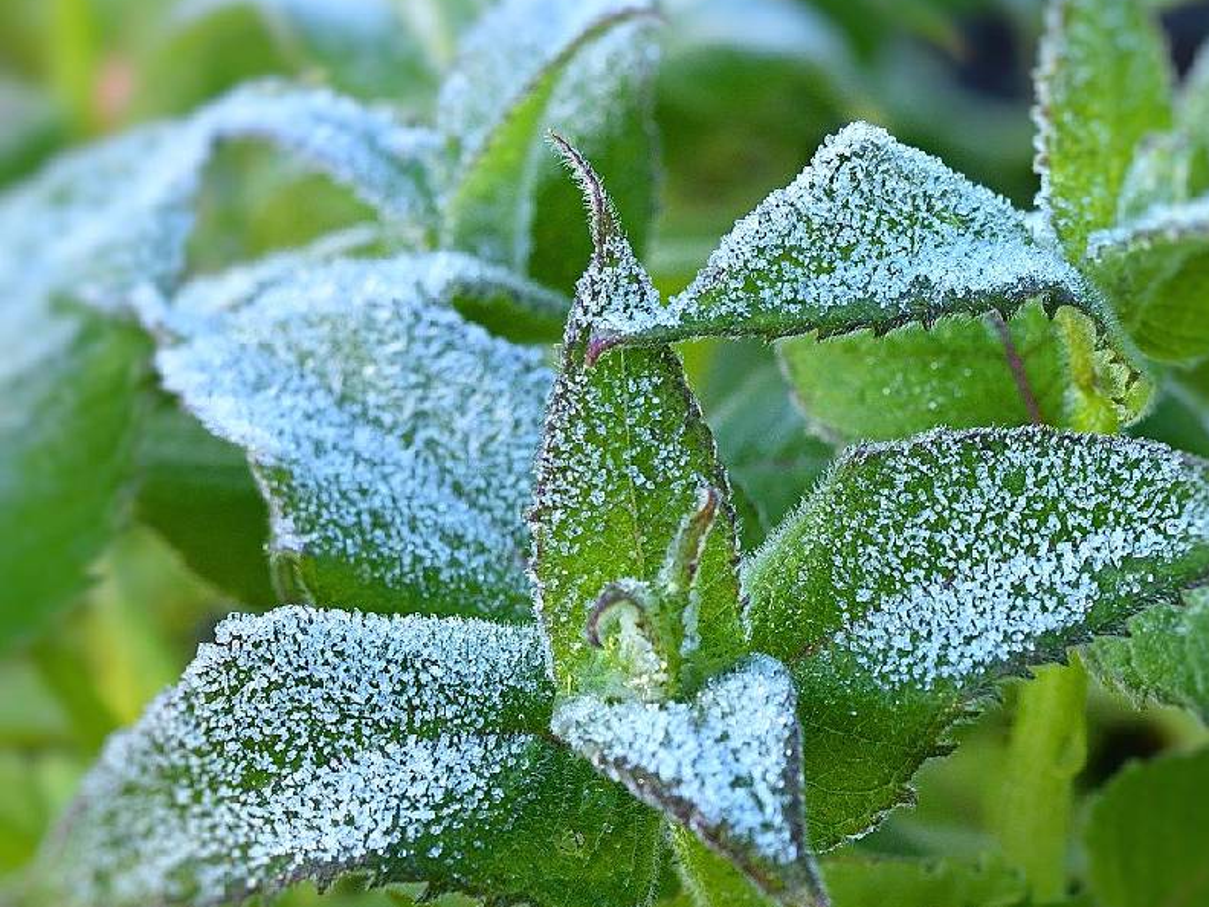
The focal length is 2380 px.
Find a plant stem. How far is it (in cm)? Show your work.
Position in the image: (1043, 774)
Endpoints: (1034, 897), (1055, 664)
Span in pixels = sqrt((1055 - 1034)**2 + (897 - 664)**2) = 234 px
Real span ~ 2.3 cm
Depth = focal length * real span / span in pixels = 2380 * 2.3 / 234 = 23.4 cm
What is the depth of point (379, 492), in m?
0.23
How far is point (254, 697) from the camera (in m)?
0.20
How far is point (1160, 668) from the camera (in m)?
0.22
